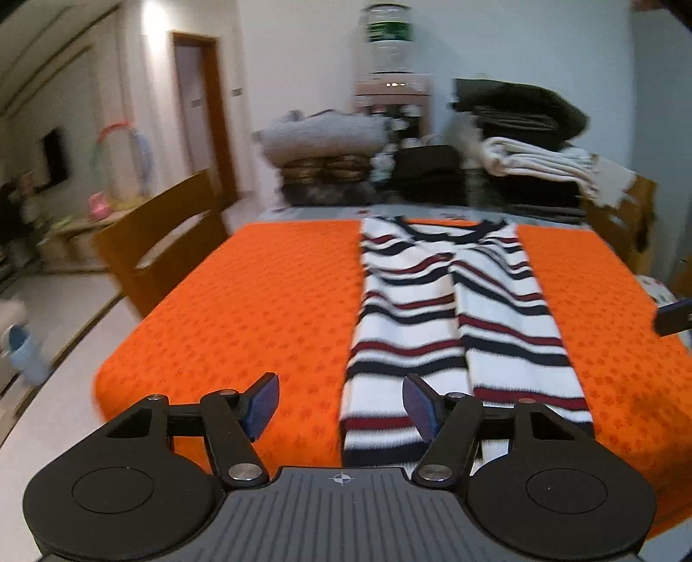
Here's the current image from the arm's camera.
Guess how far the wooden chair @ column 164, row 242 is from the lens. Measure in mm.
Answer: 648
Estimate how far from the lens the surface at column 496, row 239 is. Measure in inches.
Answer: 18.6
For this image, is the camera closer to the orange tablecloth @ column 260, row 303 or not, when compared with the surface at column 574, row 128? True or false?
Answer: True.
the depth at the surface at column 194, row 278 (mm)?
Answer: 503
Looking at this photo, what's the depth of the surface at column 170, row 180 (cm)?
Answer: 246.2
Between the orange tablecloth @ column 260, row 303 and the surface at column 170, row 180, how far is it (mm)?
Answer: 2699
